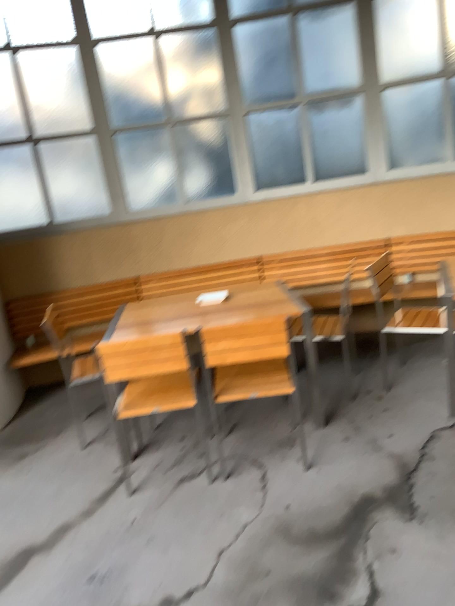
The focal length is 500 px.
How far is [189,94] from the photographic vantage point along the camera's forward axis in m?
4.27

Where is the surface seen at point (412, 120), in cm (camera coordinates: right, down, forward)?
(154, -145, 416)

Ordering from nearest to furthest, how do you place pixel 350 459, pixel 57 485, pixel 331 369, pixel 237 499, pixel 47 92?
pixel 237 499 < pixel 350 459 < pixel 57 485 < pixel 331 369 < pixel 47 92

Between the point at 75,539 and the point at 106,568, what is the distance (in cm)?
28

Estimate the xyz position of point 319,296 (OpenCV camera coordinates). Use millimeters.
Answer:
(764, -4, 4109)

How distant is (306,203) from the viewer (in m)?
4.34

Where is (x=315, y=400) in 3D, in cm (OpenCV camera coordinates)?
(59, 69, 334)

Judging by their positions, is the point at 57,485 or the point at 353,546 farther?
the point at 57,485

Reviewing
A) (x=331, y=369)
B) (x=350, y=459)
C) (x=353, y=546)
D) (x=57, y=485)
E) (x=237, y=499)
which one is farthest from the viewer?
(x=331, y=369)

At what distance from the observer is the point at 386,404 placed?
10.4 ft

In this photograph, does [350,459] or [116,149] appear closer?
[350,459]

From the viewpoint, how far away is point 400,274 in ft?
13.8

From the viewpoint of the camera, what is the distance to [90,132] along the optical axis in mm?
4219

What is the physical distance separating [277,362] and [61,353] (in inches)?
81.6

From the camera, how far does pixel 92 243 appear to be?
4242 millimetres

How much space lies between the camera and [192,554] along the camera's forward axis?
7.04 ft

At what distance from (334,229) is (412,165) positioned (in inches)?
33.1

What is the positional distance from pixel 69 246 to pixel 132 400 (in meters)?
1.98

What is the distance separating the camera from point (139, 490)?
2.65 m

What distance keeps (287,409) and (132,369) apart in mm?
1261

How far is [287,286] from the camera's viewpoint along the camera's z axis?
14.2 ft

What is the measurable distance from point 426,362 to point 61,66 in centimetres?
367
